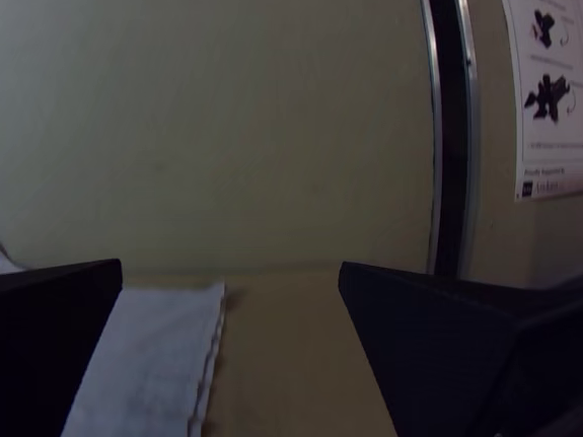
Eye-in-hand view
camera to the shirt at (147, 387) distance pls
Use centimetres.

about 28.7 cm

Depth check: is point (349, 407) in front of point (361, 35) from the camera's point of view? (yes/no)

yes

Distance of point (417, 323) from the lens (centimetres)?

about 7.4 cm

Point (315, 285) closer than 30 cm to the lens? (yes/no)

no

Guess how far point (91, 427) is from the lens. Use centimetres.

about 22.3 cm

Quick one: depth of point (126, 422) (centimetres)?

about 23.9 cm

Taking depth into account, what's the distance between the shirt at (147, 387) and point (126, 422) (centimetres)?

about 5.1 cm

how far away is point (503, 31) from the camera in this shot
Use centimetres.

about 54.7 cm

